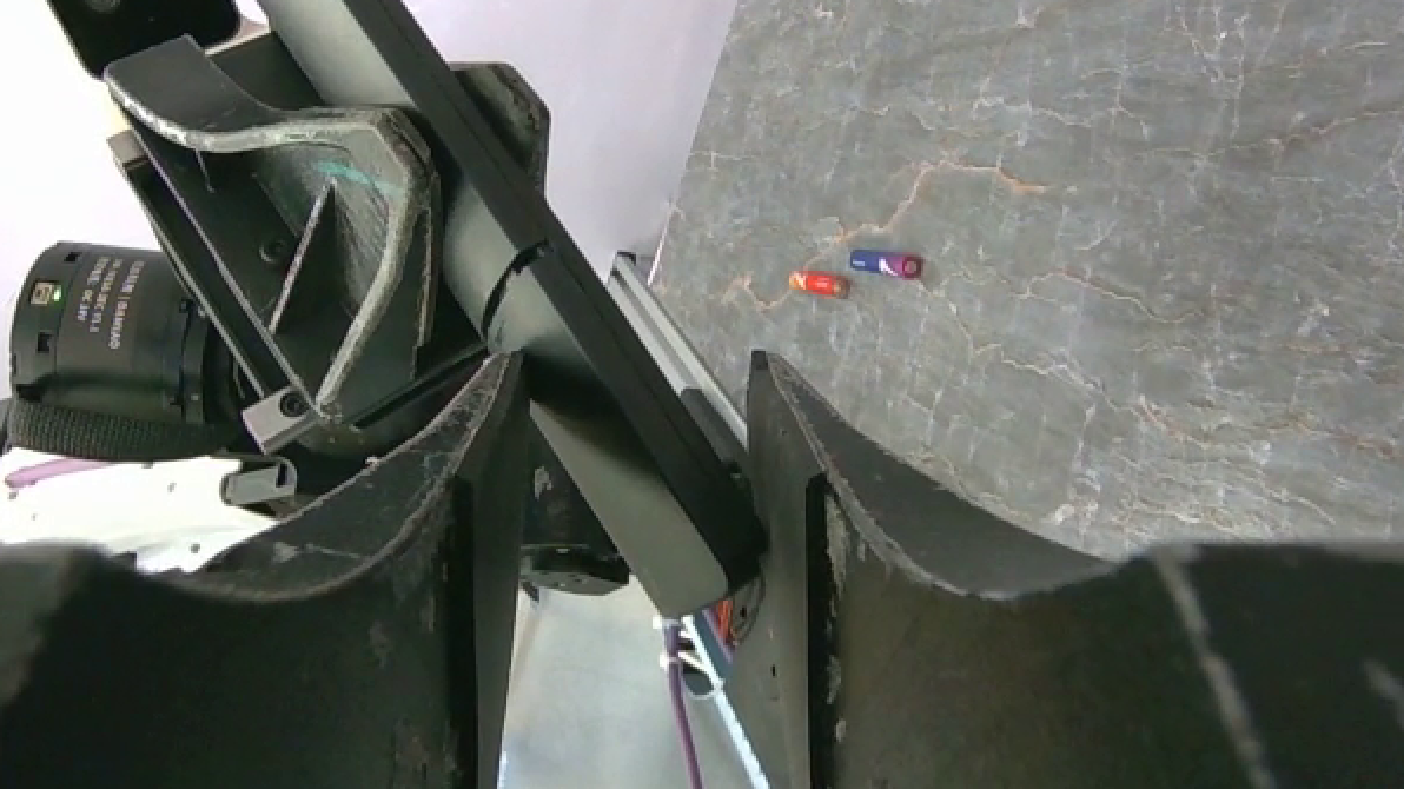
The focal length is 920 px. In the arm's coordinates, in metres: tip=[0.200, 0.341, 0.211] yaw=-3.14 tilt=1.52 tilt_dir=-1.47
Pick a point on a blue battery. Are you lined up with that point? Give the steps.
Blue battery: pixel (884, 262)
Spot straight below the gripper: (639, 375)
Error right in the picture ≈ -0.151 m (measured in the arm's xy plane; from this camera angle, the point appears right of the landing spot)
Error up in the picture ≈ 0.161 m
Picture right, in the arm's axes = (cos(yaw), sin(yaw)) = (cos(-3.14), sin(-3.14)) = (-1.000, -0.002)
Picture up, in the arm's axes = (-sin(yaw), cos(yaw)) = (0.002, -1.000)
Move = error right × picture right + error up × picture up = -0.151 × (-1.000, -0.002) + 0.161 × (0.002, -1.000) = (0.151, -0.161) m
New position = tip + move = (0.200, 0.341) + (0.151, -0.161) = (0.351, 0.180) m
Distance to move = √(0.151² + (-0.161)²) = 0.221 m
Lined up (within 0.02 m)? 0.221 ≥ 0.02, so no
